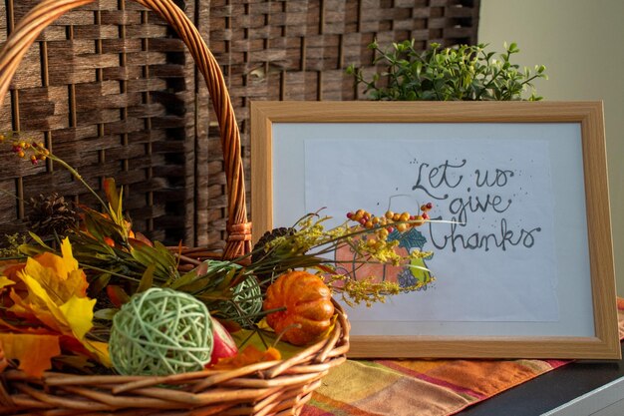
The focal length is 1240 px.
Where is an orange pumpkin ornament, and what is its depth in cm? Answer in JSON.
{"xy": [299, 306], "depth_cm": 100.1}
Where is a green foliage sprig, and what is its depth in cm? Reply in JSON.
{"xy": [447, 74], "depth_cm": 128.5}
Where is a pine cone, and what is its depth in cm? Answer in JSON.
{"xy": [266, 255], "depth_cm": 104.3}
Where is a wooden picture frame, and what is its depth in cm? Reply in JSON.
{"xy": [452, 126], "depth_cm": 117.3}
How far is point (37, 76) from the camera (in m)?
1.15
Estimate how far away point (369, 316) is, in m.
1.14
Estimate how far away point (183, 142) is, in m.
1.30
